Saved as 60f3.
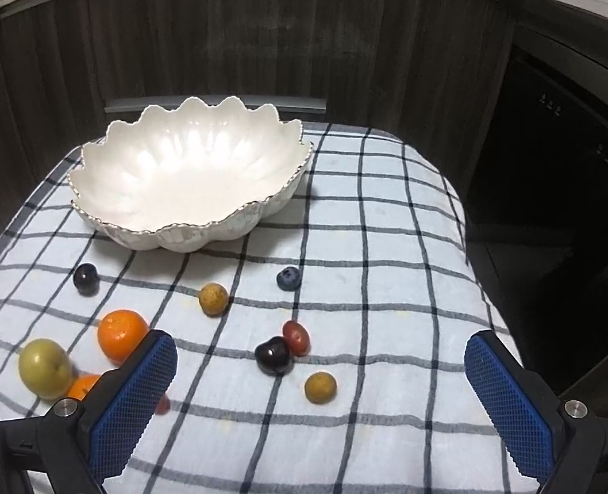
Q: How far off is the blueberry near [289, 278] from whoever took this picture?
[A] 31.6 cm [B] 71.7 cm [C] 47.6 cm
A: [A] 31.6 cm
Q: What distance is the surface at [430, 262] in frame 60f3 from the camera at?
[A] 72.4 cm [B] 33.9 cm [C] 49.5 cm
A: [B] 33.9 cm
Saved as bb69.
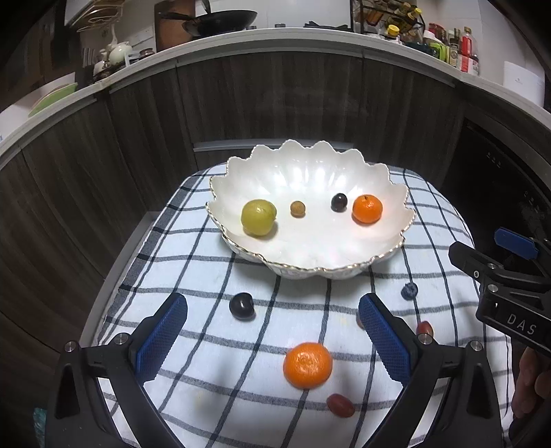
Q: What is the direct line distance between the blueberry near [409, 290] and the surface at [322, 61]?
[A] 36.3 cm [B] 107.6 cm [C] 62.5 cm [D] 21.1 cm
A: [C] 62.5 cm
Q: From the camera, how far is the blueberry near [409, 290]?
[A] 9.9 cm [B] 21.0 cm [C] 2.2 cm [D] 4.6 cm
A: [B] 21.0 cm
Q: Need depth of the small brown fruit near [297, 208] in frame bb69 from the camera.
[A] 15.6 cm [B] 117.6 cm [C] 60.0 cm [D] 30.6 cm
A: [D] 30.6 cm
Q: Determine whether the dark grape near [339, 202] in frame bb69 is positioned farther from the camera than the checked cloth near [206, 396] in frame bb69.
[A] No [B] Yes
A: [B] Yes
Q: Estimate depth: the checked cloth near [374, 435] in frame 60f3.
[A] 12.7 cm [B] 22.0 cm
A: [B] 22.0 cm
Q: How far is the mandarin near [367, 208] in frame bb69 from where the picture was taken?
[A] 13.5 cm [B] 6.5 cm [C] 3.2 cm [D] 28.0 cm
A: [D] 28.0 cm
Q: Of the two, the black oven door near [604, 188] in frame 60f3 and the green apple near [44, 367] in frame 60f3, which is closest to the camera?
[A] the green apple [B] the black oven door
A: [A] the green apple
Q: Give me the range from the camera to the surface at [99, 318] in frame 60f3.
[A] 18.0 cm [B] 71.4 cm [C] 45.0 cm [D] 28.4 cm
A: [D] 28.4 cm
